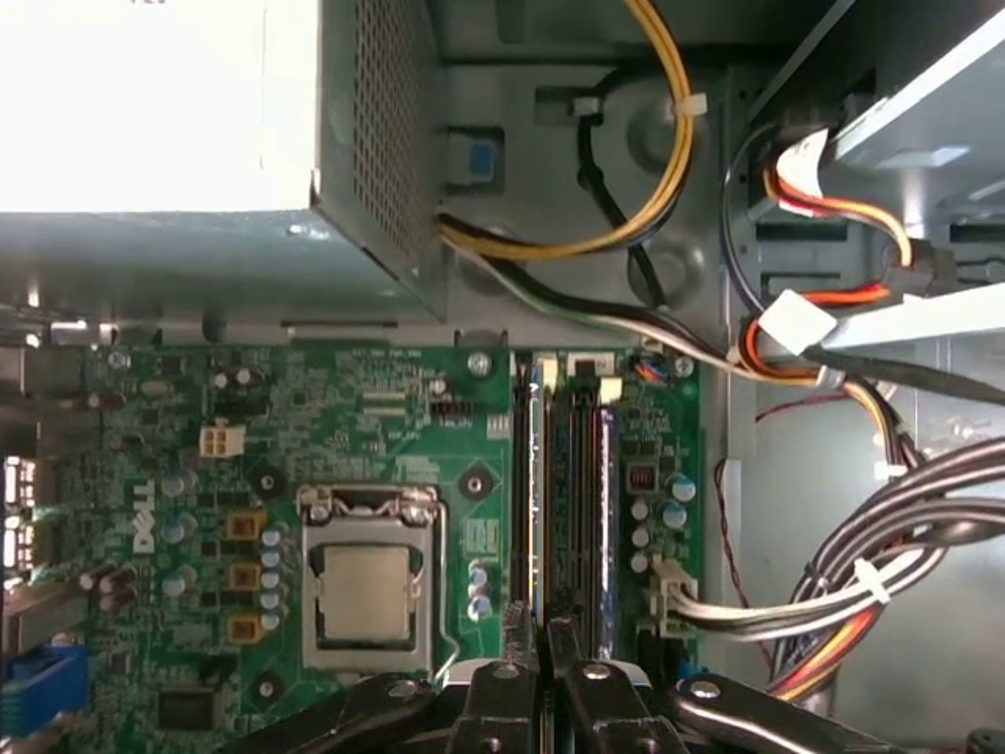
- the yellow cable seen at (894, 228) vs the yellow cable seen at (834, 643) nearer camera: The yellow cable seen at (894, 228).
